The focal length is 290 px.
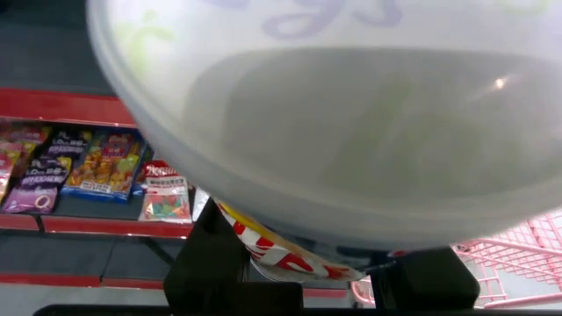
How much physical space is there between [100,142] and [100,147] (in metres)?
0.016

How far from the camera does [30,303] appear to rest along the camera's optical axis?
0.993 meters

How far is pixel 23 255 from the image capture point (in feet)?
3.283

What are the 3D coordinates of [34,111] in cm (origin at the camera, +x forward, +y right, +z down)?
(38.6, -32.5, -6.3)

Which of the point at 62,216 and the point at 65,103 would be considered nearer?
the point at 65,103

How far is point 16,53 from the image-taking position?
418 millimetres

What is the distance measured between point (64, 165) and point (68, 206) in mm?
122

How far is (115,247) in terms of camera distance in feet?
3.428

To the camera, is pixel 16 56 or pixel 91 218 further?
pixel 91 218

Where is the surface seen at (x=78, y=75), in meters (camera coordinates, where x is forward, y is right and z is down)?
(0.397, -0.275, -0.114)

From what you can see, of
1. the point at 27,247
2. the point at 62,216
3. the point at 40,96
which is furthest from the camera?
the point at 27,247

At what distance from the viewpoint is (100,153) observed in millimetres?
775

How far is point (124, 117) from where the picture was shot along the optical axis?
0.389 meters

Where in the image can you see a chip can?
(334, 123)

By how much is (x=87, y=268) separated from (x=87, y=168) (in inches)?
18.21

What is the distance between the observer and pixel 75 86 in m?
0.382

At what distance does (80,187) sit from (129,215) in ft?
0.462

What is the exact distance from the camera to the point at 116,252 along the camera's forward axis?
3.404 feet
